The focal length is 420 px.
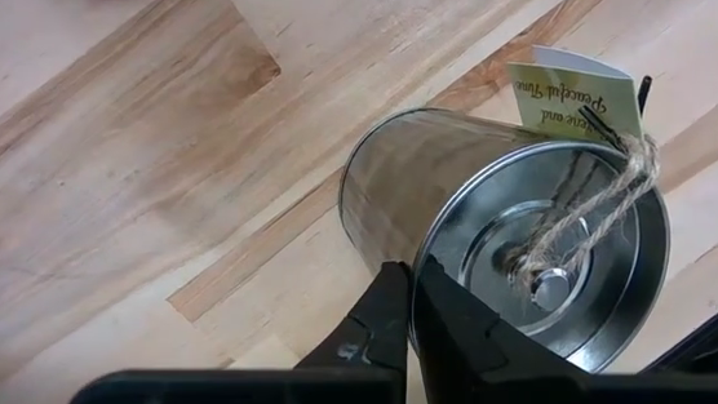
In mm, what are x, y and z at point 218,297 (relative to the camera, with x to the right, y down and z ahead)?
(-56, 39, 168)

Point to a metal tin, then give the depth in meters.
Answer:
[493,236], 0.114 meters

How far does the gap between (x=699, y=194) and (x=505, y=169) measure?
13.4cm

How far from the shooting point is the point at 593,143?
0.347 feet

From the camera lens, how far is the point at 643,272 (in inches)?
4.86

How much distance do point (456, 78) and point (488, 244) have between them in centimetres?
6.7

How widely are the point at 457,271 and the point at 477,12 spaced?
0.297 ft

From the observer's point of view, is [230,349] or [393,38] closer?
[393,38]

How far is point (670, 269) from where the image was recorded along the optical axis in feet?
0.633

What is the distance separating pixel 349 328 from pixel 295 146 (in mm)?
95

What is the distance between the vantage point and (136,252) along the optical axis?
15.8 cm

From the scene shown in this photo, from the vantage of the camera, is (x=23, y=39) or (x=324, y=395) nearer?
(x=324, y=395)

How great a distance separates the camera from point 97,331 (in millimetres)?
166

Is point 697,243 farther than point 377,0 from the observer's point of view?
Yes

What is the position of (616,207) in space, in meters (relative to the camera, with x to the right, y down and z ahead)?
(0.070, 0.001, 0.111)

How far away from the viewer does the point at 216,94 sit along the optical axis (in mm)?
143

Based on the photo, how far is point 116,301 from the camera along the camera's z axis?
0.535ft

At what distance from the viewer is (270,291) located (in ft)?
0.558
